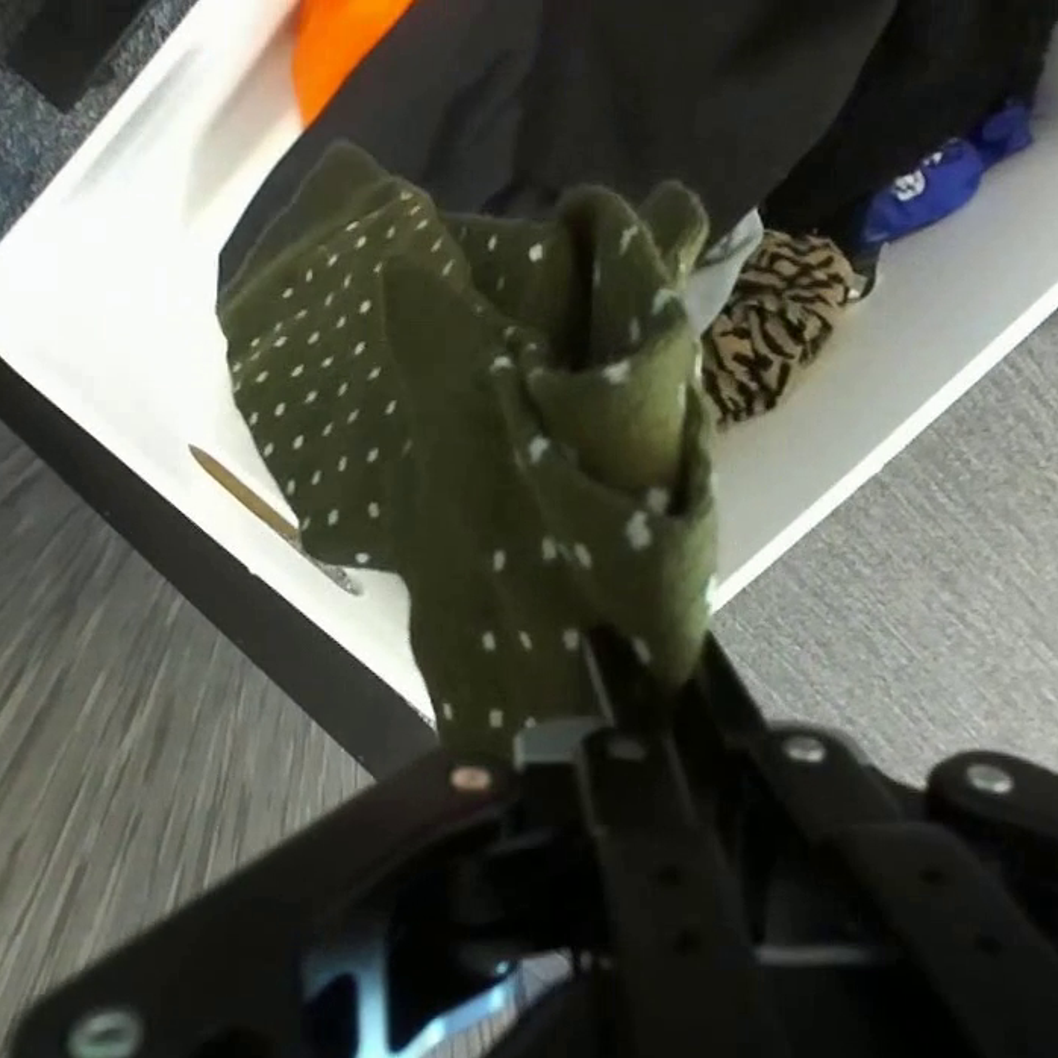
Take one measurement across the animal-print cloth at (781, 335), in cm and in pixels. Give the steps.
Real span ~ 4.8 cm
Opposite edges: (726, 304), (816, 355)
Span in pixels = sqrt((816 - 726)**2 + (355 - 304)**2) = 103 px
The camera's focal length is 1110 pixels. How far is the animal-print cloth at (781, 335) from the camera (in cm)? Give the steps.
Depth = focal length * real span / span in pixels = 1110 * 4.8 / 103 = 51.7 cm
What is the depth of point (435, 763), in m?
0.122
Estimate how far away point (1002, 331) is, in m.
0.430
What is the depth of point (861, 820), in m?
0.109
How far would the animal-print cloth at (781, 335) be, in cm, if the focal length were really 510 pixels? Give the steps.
Depth = focal length * real span / span in pixels = 510 * 4.8 / 103 = 23.8 cm
